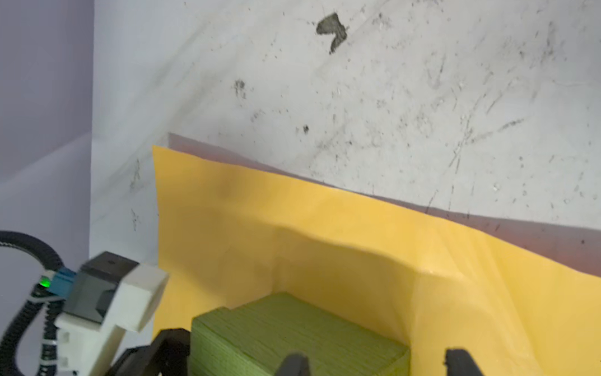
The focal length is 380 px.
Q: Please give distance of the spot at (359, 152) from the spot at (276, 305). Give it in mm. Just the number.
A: 124
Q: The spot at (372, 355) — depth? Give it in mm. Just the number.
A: 229
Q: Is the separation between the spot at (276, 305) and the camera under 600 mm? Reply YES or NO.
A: YES
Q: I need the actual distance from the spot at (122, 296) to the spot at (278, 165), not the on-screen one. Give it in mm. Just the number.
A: 137
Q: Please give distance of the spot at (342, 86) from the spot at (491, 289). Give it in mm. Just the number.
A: 161
